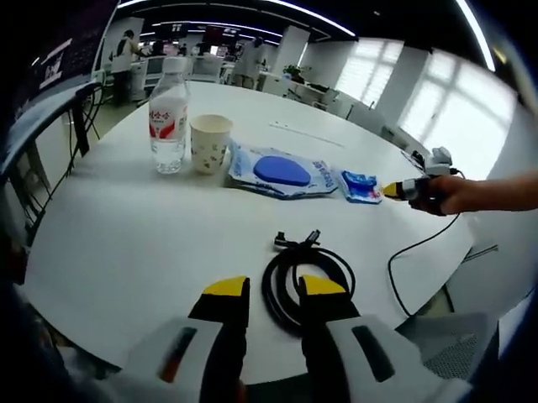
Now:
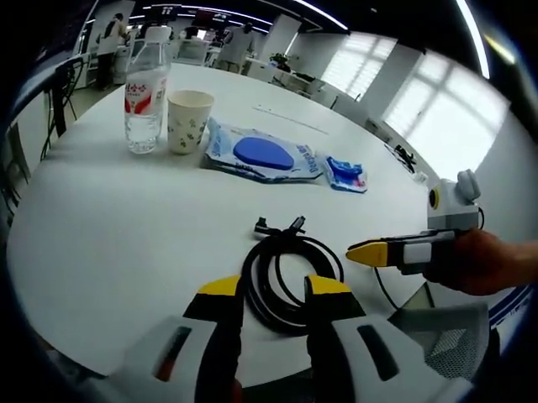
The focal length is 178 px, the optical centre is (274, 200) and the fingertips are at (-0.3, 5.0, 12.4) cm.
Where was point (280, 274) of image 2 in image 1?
[297, 282]
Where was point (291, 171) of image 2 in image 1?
[308, 187]
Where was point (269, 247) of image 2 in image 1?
[287, 258]
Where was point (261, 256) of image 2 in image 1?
[279, 266]
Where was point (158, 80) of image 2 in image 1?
[180, 107]
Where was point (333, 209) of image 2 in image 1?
[348, 221]
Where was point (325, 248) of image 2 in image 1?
[339, 259]
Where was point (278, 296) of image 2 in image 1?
[295, 302]
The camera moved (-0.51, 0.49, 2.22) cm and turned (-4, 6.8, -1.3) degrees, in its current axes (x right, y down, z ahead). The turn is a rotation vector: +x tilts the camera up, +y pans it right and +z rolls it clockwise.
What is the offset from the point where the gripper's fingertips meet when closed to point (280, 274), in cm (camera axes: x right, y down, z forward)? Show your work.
Match in image 1: (297, 282)
Lens distortion: small
Without the rotation = (297, 282) rotated by (4, -6.8, 1.3) degrees = (274, 267)
Shift in y = 267 - 274 = -7 px, too small to triangulate
Depth by eye: about 16.8 cm
Right of the camera: about 0.7 cm
Down from the camera: about 7.6 cm
Offset = (right, down, depth) - fingertips = (0.7, 7.6, 16.8) - (-0.3, 5.0, 12.4) = (1.0, 2.6, 4.4) cm
Would the fingertips close on that exact spot? no
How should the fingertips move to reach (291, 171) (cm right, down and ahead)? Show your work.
Match in image 1: (308, 187)
Lens distortion: small
Without the rotation = (308, 187) rotated by (4, -6.8, 1.3) degrees = (287, 175)
Shift in x = 287 - 291 = -4 px, too small to triangulate
Depth by eye: about 29.8 cm
Right of the camera = (x - centre x) * depth / focal length = (291 - 274) * 29.8 / 178 = 2.8 cm
Down from the camera = (y - centre y) * depth / focal length = (171 - 200) * 29.8 / 178 = -4.9 cm
Offset = (right, down, depth) - fingertips = (2.8, -4.9, 29.8) - (-0.3, 5.0, 12.4) = (3.1, -9.9, 17.4) cm
Would the fingertips close on that exact spot? no
